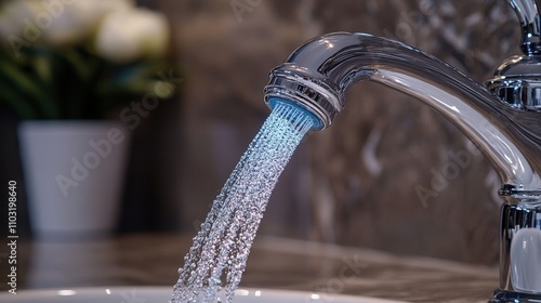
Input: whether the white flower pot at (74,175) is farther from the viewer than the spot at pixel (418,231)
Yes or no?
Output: Yes.
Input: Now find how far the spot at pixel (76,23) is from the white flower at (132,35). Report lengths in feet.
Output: 0.2ft.
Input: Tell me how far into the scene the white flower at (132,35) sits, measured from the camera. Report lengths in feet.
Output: 4.5ft.
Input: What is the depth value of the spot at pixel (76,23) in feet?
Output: 4.5ft.
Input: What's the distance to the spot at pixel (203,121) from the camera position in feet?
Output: 4.5ft.
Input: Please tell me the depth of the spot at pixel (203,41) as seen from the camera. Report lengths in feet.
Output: 4.5ft.
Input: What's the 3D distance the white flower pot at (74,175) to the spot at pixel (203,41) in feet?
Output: 0.6ft.
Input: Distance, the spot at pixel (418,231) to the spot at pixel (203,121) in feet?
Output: 1.1ft.
